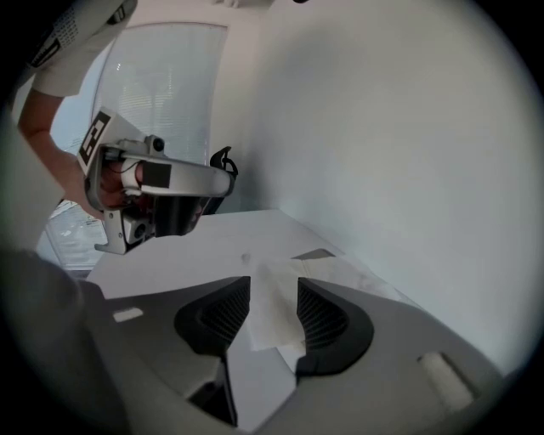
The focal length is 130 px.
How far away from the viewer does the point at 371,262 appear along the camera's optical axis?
26.3 centimetres

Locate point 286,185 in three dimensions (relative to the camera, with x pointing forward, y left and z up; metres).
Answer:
(0.530, -0.055, 0.126)

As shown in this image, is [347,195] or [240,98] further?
[240,98]

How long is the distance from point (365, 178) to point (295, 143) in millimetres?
300

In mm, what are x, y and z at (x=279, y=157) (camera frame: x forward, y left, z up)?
(550, -28, 261)

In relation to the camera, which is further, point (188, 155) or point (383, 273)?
point (188, 155)

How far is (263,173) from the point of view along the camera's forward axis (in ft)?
2.207

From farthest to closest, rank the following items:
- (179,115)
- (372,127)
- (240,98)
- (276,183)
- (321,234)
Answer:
(240,98) → (179,115) → (276,183) → (321,234) → (372,127)

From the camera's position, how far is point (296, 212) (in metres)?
0.492

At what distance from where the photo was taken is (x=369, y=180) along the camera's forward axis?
247mm

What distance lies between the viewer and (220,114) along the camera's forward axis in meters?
0.847

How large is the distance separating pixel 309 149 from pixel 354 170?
0.579 feet

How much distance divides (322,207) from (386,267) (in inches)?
9.31

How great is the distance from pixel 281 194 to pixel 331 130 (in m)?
0.324

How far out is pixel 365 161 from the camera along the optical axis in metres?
0.245

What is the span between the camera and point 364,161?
0.815 feet

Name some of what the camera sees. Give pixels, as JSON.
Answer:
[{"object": "tissue", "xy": [272, 309]}]

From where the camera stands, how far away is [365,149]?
0.240m
